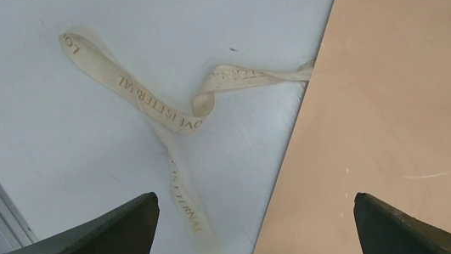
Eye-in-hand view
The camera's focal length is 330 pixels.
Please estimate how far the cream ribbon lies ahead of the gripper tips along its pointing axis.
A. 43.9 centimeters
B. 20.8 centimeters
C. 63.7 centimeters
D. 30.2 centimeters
B.
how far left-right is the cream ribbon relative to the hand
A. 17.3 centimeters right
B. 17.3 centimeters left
B.
